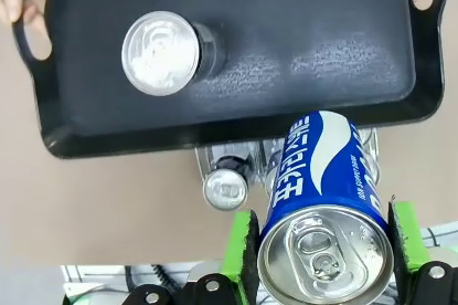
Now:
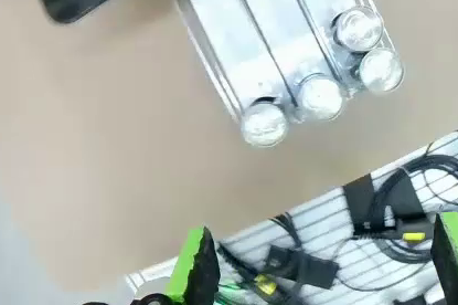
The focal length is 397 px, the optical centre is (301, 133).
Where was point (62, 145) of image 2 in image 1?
[27, 124]
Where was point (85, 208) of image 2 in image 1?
[34, 191]
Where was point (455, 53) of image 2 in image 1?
[437, 159]
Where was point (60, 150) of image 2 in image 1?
[23, 128]
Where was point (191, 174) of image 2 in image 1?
[144, 195]
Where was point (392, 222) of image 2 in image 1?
hidden
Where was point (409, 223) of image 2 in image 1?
hidden
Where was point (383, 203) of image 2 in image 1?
hidden
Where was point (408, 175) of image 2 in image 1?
hidden
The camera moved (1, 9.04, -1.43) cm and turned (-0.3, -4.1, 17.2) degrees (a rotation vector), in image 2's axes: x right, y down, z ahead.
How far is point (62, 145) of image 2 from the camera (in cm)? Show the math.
Same point in image 1: (27, 124)
Lens distortion: too large to triangulate
Depth by eye ≈ 59.4 cm
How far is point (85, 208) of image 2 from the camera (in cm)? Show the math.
Same point in image 1: (34, 191)
Lens distortion: too large to triangulate
Depth by eye ≈ 61.5 cm
